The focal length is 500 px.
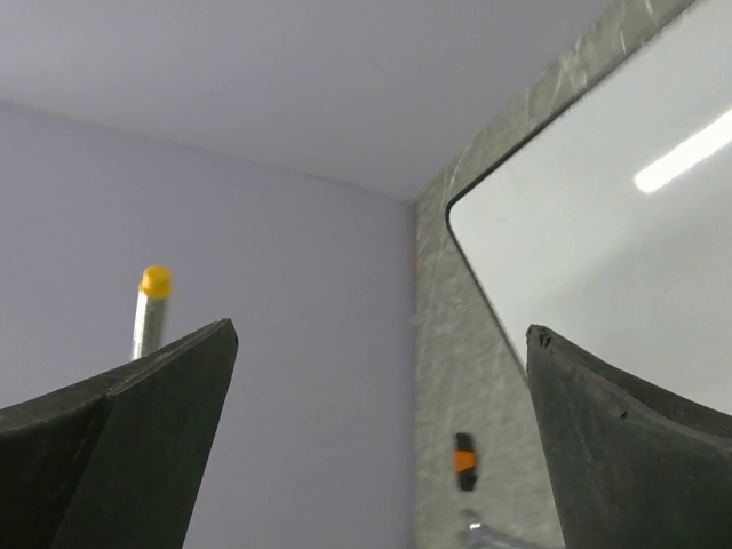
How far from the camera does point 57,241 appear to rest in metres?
0.762

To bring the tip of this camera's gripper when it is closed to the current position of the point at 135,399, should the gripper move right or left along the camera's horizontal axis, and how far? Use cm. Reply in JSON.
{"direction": "left", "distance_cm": 4.7}

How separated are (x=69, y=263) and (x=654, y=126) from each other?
0.776 meters

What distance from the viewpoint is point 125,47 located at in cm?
68.7

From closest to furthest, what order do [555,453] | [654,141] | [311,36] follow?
[555,453]
[654,141]
[311,36]

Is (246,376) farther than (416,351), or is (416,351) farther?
(416,351)

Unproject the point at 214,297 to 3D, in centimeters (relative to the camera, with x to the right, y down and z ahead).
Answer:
(-24.4, 3.8, 81.9)

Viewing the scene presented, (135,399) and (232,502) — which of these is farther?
(232,502)

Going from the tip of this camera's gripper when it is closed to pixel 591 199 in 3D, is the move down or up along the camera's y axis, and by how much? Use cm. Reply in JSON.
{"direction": "up", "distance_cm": 7.1}

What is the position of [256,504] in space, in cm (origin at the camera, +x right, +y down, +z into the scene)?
(-16.0, 33.9, 73.9)

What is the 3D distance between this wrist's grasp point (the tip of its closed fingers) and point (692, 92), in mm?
245

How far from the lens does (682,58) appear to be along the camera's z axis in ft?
0.863

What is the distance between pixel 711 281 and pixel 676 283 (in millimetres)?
22

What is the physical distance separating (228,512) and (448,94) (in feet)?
2.263

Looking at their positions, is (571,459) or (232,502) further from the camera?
(232,502)

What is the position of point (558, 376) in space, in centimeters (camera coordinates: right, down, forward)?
(4.6, 2.4, 11.6)

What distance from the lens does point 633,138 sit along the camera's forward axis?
0.991ft

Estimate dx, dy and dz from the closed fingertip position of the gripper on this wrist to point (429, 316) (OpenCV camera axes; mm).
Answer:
(108, 55, 713)

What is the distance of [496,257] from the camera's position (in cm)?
44.4

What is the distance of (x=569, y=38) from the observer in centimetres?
62.0

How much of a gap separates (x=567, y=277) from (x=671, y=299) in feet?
0.266

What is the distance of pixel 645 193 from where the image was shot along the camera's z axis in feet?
1.008

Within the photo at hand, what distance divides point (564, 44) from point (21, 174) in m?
0.808

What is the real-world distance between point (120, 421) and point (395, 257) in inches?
35.33

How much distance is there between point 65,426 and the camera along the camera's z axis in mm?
78

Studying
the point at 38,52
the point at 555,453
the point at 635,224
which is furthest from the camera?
the point at 38,52

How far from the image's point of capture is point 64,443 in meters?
0.077
